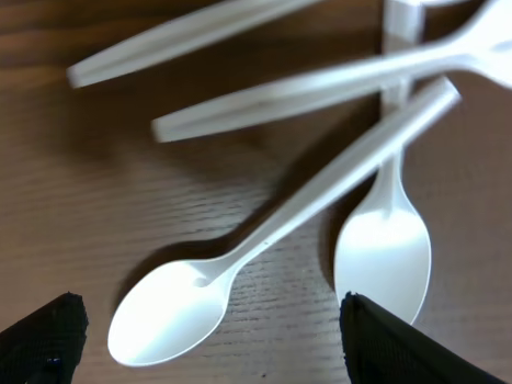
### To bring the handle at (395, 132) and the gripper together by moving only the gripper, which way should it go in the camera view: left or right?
right

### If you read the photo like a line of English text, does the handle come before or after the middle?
after

